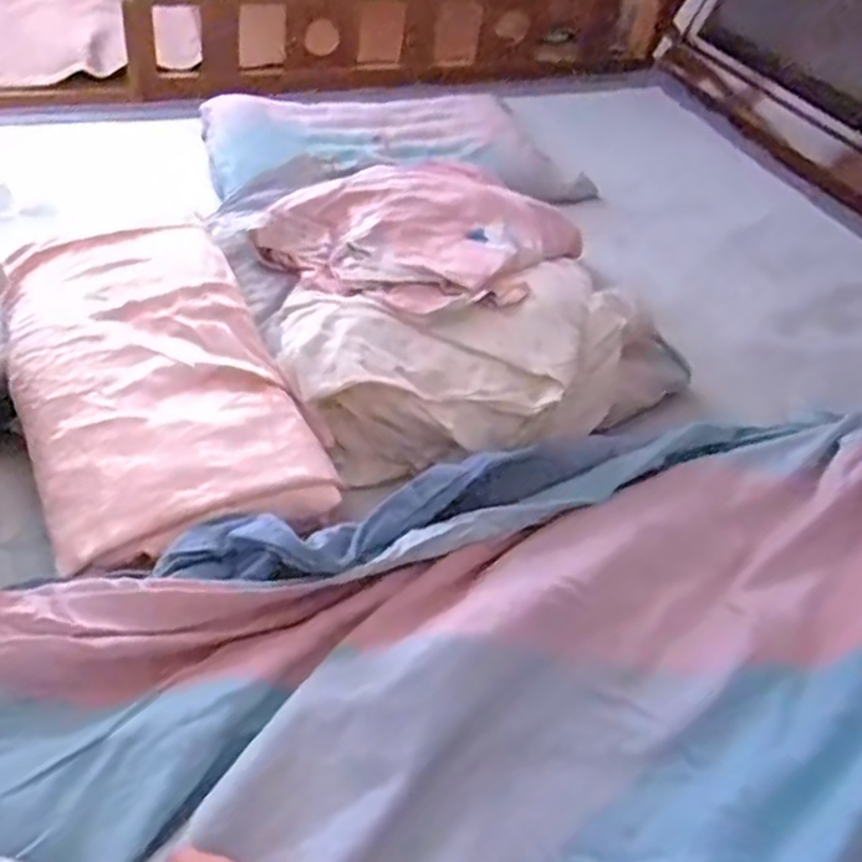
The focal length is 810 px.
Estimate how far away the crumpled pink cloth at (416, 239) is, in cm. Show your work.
Edges: (254, 250), (577, 230)
Real span ~ 43.2 cm
Apparent span = sqrt((577 - 254)**2 + (250 - 230)**2) = 324 px
Depth = focal length * real span / apparent span = 810 * 43.2 / 324 = 108.0 cm
